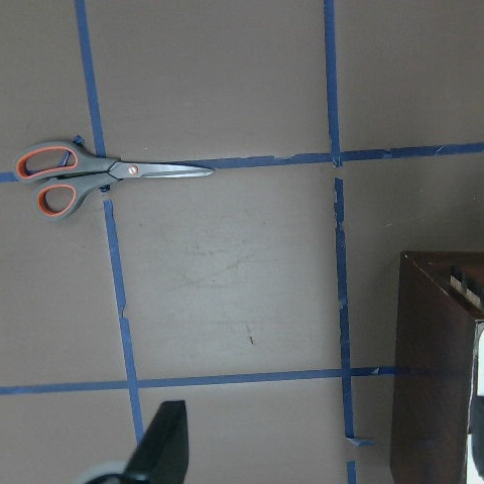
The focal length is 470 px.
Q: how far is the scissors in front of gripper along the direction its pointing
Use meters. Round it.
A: 0.32 meters
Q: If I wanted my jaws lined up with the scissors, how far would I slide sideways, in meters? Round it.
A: 0.23 meters left
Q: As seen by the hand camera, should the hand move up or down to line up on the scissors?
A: up
